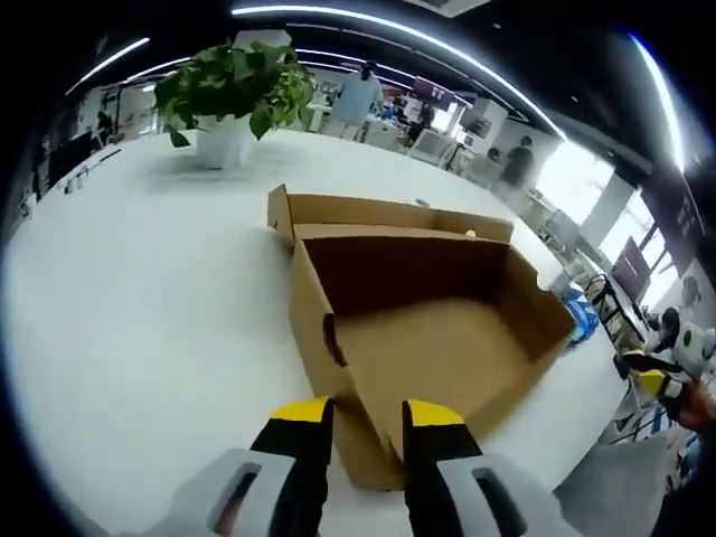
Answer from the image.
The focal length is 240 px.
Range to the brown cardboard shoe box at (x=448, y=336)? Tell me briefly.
223 millimetres from the camera.
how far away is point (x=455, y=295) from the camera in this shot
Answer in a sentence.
The depth is 272 millimetres.
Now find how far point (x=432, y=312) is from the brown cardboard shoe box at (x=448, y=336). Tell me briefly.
30 millimetres or so.
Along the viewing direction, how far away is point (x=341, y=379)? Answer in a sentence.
It's about 114 millimetres away.
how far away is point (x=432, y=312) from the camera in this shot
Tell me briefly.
Roughly 238 millimetres from the viewpoint.
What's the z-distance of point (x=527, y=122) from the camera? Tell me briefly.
Close to 3307 millimetres.
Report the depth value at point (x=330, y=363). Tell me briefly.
Somewhere near 123 millimetres.
